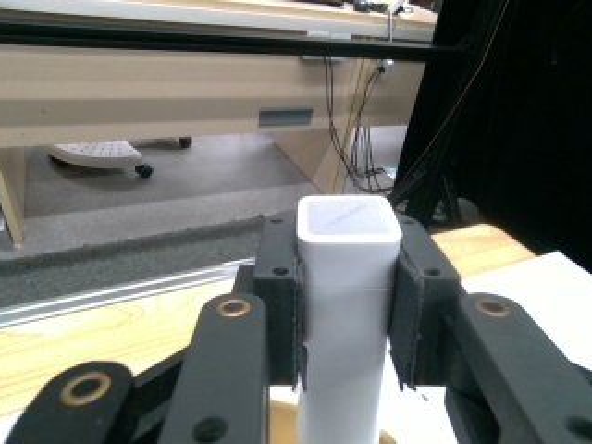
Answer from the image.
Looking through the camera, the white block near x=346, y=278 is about 0.09 meters away.
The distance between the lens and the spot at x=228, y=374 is 0.06 meters.
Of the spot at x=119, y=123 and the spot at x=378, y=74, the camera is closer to the spot at x=119, y=123.
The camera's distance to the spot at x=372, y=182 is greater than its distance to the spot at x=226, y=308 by 1.90 meters.
